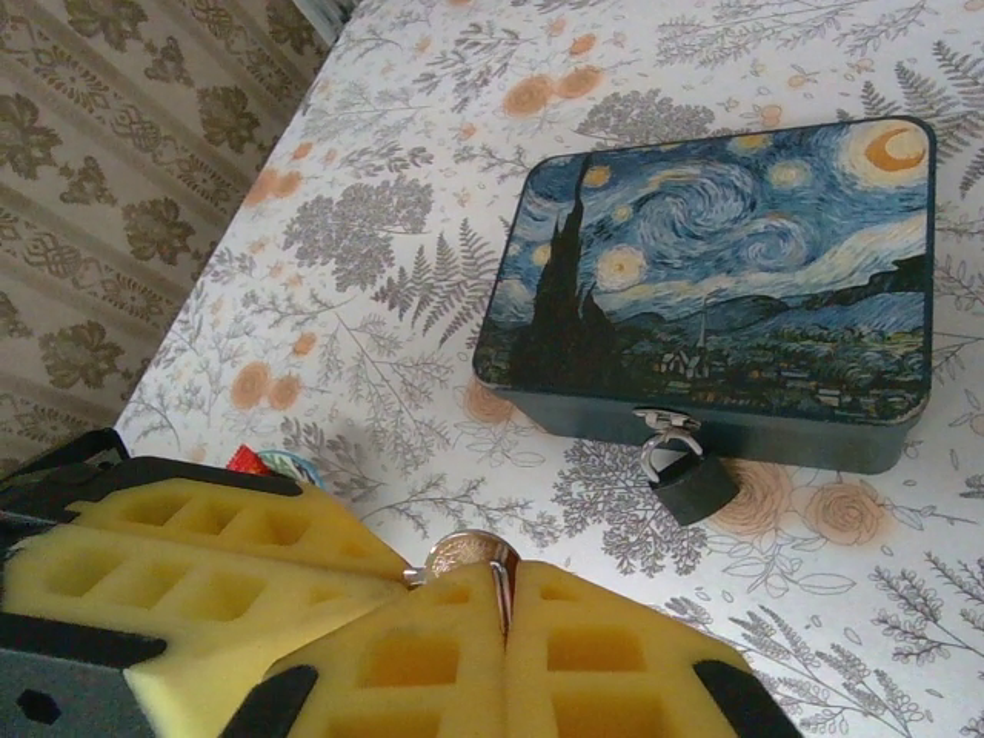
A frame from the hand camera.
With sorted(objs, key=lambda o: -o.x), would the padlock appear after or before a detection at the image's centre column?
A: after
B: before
B
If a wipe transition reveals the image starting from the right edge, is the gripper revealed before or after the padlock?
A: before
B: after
B
